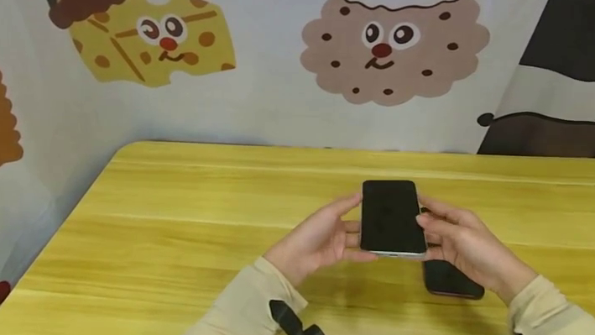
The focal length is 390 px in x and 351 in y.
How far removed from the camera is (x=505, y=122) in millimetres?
684

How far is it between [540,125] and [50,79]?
80.9 centimetres

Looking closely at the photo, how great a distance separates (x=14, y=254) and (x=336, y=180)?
518 millimetres

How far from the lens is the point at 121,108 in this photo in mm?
749

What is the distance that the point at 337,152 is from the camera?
2.501 feet

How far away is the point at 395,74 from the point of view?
0.610 m

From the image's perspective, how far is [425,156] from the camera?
2.449 feet

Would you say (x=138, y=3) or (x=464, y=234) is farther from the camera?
(x=138, y=3)

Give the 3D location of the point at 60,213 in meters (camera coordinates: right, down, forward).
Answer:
(-0.397, 0.084, 0.665)

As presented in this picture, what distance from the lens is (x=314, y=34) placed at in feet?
1.844

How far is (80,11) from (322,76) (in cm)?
39.9

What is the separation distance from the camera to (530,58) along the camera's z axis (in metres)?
0.571

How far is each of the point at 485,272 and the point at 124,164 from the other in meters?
0.609

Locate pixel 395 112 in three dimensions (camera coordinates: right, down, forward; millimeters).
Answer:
(171, -105, 682)

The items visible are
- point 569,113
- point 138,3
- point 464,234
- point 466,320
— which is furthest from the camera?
point 569,113

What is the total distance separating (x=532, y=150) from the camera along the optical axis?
29.13 inches

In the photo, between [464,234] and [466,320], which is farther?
[466,320]

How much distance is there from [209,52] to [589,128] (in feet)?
2.191

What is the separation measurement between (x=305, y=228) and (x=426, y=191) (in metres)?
0.322

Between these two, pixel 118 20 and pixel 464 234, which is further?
pixel 118 20

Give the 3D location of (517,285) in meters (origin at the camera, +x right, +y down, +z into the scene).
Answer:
(0.214, 0.125, 0.408)

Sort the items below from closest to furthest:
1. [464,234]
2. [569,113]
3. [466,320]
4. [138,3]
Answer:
[464,234]
[466,320]
[138,3]
[569,113]

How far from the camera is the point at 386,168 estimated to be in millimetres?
718
